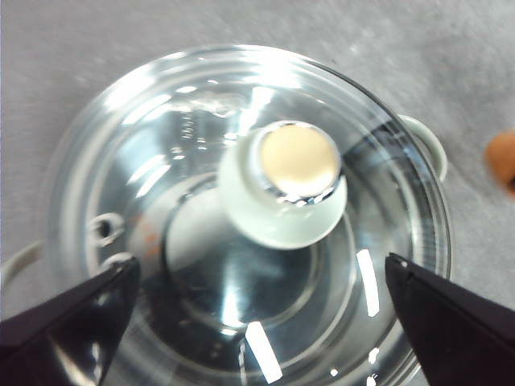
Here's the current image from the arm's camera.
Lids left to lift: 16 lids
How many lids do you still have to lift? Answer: I still have 16 lids left to lift.
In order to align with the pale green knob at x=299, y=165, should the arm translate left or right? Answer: right
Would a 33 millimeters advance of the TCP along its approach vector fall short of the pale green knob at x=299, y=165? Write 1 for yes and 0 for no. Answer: 1
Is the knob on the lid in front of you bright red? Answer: No, the knob is a pale whitish green with a tan top.
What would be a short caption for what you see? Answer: Clear lid with a round knob
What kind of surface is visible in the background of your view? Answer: It is a grey, mottled surface.
